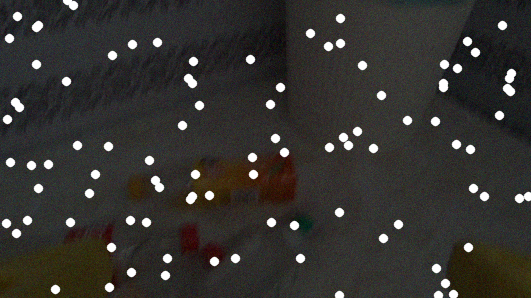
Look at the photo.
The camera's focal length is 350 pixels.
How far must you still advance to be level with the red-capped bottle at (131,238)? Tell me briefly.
I'd say 8.0 inches.
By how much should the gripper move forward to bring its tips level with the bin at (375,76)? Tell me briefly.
It's 13.4 inches.
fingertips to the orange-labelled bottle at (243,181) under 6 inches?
nope
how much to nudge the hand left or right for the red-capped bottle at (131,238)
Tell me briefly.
Should be 6.0 inches left.
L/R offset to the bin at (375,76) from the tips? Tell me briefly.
About 4.6 inches right.
